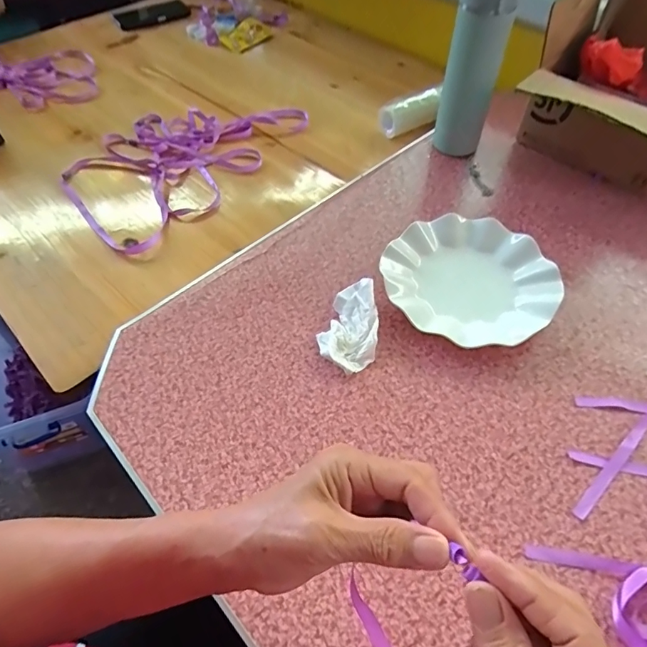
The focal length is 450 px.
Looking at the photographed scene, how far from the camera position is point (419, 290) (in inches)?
19.69

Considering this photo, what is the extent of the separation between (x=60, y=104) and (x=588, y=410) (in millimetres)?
954

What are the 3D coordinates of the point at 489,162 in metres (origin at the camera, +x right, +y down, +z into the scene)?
(0.237, -0.230, 0.639)

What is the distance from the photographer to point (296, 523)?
235 mm

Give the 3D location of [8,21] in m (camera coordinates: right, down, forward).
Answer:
(-0.835, -0.799, 1.184)

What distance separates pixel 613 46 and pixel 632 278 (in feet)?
0.917

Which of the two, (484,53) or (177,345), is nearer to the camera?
(177,345)

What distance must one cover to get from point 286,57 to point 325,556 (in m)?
1.015

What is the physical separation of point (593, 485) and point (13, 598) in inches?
17.06

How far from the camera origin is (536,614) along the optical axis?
196 millimetres

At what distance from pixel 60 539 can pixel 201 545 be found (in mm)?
114

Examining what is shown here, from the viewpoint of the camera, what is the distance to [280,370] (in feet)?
1.475

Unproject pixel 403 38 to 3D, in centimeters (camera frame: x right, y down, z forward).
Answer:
(18.9, -67.3, 105.7)

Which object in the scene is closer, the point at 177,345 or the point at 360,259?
the point at 177,345

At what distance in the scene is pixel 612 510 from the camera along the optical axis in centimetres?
36.8

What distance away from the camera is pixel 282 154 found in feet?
2.326

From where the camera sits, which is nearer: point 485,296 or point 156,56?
point 485,296

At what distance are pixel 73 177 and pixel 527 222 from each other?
0.648 metres

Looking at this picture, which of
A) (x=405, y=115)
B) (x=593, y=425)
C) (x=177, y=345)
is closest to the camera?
(x=593, y=425)

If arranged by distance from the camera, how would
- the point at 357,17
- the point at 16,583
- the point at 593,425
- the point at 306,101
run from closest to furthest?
1. the point at 16,583
2. the point at 593,425
3. the point at 357,17
4. the point at 306,101

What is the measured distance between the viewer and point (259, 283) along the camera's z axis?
0.515 metres

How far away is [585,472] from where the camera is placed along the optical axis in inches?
15.21

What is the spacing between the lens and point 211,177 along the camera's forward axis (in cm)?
68.3
